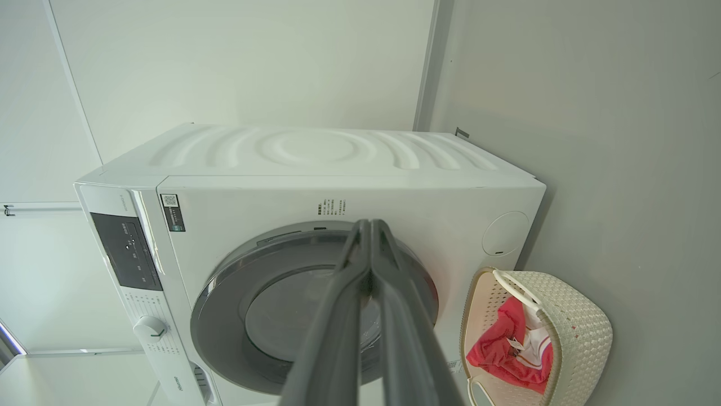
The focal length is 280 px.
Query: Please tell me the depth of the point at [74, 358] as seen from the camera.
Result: 106.8 centimeters
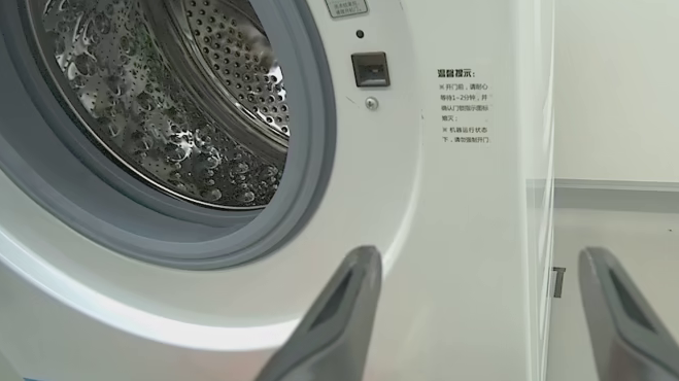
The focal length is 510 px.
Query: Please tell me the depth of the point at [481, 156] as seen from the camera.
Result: 29.7 centimeters
